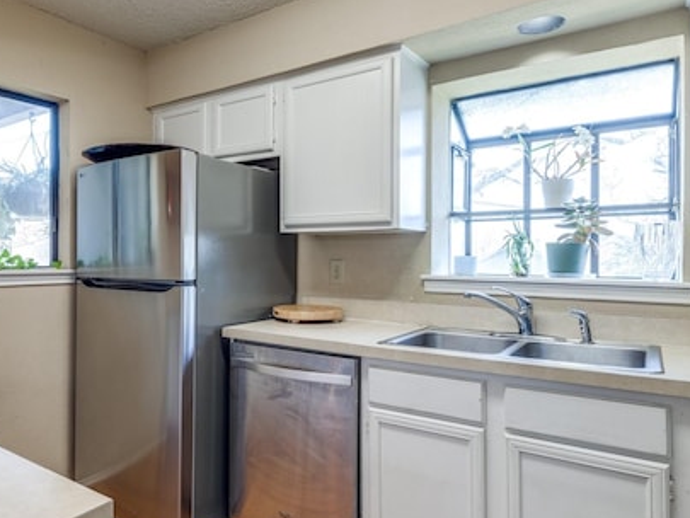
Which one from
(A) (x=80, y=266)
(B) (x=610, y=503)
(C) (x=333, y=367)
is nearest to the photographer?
(B) (x=610, y=503)

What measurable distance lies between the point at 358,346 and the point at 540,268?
100cm

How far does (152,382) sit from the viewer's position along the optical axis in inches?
82.0

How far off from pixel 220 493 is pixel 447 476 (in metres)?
1.05

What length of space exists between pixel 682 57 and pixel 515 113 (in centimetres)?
63

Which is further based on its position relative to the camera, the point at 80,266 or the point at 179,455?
the point at 80,266

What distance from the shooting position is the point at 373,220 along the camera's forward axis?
2.20m

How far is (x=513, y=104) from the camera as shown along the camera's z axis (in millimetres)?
2491

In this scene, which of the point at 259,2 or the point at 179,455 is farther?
the point at 259,2

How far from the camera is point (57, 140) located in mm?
2485

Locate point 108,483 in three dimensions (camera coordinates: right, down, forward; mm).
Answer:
(-1107, 1045, 2233)

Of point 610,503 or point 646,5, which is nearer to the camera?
point 610,503

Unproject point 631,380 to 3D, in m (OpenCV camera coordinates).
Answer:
(0.76, 0.33, 1.50)

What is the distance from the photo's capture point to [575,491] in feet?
5.19

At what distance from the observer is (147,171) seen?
81.5 inches

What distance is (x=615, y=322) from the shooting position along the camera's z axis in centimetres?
205

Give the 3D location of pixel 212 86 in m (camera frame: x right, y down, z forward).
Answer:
(-0.72, -0.93, 2.62)

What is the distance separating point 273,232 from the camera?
2.50 meters

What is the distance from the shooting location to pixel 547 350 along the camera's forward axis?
207 cm

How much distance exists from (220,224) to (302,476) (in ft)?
3.59

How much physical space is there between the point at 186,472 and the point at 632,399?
161 centimetres

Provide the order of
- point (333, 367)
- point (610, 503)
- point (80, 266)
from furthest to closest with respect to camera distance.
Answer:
1. point (80, 266)
2. point (333, 367)
3. point (610, 503)

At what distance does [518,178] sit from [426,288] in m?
0.67
